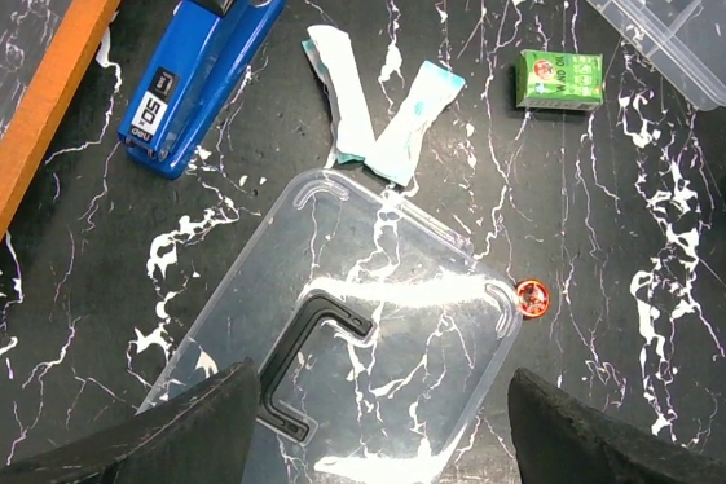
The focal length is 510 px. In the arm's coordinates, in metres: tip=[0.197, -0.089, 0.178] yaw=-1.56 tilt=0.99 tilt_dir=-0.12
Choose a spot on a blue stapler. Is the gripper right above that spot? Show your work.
Blue stapler: pixel (212, 38)
Spot straight below the gripper: (329, 372)
Offset right in the image ≈ -0.072 m
Offset up in the image ≈ 0.180 m
Image right, in the arm's axes = (cos(yaw), sin(yaw)) = (cos(-1.56), sin(-1.56)) = (0.011, -1.000)
Image up, in the arm's axes = (-sin(yaw), cos(yaw)) = (1.000, 0.011)
Move = offset right · image right + offset up · image up = -0.072 · (0.011, -1.000) + 0.180 · (1.000, 0.011) = (0.179, 0.074) m
New position = tip + move = (0.197, -0.089) + (0.179, 0.074) = (0.376, -0.015) m
Length of the move = √(0.179² + 0.074²) = 0.194 m
Lined up (within 0.02 m)? 0.194 ≥ 0.02, so no
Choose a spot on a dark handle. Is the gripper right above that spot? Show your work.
Dark handle: pixel (322, 307)
Spot straight below the gripper: (329, 372)
Offset right in the image ≈ -0.007 m
Offset up in the image ≈ 0.037 m
Image right, in the arm's axes = (cos(yaw), sin(yaw)) = (cos(-1.56), sin(-1.56)) = (0.011, -1.000)
Image up, in the arm's axes = (-sin(yaw), cos(yaw)) = (1.000, 0.011)
Move = offset right · image right + offset up · image up = -0.007 · (0.011, -1.000) + 0.037 · (1.000, 0.011) = (0.037, 0.007) m
New position = tip + move = (0.197, -0.089) + (0.037, 0.007) = (0.234, -0.082) m
Length of the move = √(0.037² + 0.007²) = 0.038 m
Lined up (within 0.02 m)? 0.038 ≥ 0.02, so no
